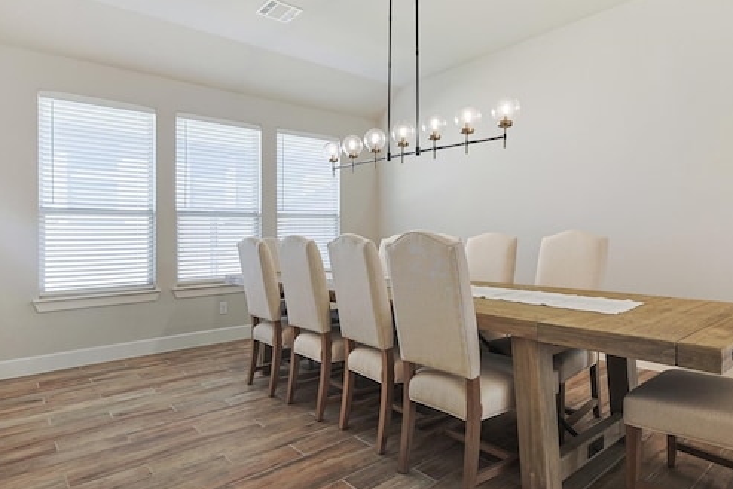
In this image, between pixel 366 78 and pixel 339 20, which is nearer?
pixel 339 20

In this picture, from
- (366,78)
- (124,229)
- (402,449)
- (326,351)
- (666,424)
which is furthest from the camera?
(366,78)

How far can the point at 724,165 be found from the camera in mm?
3153

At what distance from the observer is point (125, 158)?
4.35 m

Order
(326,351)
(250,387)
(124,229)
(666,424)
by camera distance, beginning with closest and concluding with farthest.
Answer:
(666,424) → (326,351) → (250,387) → (124,229)

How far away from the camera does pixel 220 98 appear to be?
4877 millimetres

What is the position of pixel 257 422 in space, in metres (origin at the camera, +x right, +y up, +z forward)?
(-0.65, -1.06, 2.88)

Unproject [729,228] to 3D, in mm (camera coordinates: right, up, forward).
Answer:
(2552, 116, 3154)

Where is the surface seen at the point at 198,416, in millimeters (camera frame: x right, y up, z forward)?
(-1040, -1067, 3008)

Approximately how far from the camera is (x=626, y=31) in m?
3.60

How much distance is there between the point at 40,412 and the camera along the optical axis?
3.14m

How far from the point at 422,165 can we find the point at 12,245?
3.95m

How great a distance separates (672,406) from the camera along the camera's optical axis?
5.58ft

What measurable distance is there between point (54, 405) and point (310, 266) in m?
2.03

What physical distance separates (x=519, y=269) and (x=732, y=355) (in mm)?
2960

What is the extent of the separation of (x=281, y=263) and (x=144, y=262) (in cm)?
207

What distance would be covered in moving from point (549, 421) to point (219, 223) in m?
3.92

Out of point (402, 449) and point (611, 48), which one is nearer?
point (402, 449)

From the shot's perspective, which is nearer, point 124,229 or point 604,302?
point 604,302

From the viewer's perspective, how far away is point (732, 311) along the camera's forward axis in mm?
1957

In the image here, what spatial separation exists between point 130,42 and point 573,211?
4.14 m

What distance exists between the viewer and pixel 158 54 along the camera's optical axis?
13.9ft

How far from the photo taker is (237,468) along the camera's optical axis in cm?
234
